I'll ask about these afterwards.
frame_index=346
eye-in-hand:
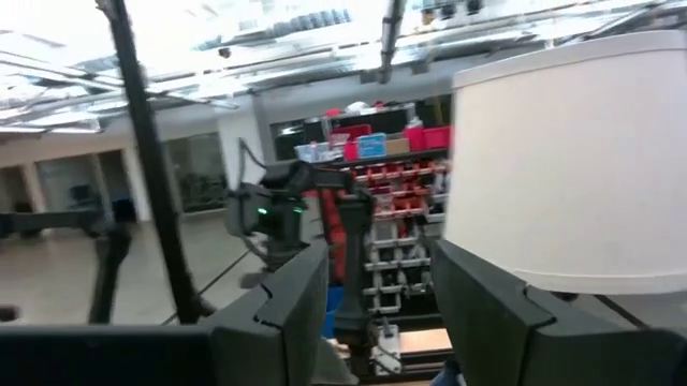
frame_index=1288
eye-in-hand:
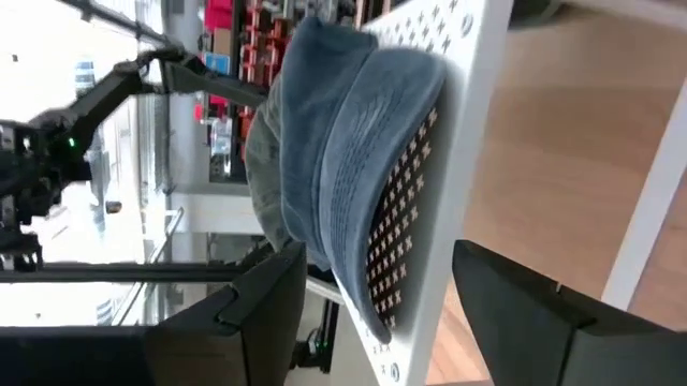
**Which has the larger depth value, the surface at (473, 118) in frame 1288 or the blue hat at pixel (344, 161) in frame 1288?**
The blue hat at pixel (344, 161) in frame 1288.

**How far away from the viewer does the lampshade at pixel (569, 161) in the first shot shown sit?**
28 centimeters.

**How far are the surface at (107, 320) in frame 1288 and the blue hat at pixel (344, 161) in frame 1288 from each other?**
532 centimeters.

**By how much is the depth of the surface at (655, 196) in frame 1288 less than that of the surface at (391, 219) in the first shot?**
230 centimeters.

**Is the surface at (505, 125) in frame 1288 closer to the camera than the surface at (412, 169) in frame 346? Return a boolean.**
True

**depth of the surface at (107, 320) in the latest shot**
429 centimeters.

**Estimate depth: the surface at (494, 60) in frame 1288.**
13 centimeters.

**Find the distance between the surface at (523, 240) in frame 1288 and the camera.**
29 centimeters.

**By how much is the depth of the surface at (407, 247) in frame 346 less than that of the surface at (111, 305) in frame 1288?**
191 centimeters.

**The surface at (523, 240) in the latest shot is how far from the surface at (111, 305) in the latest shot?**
534 centimeters.

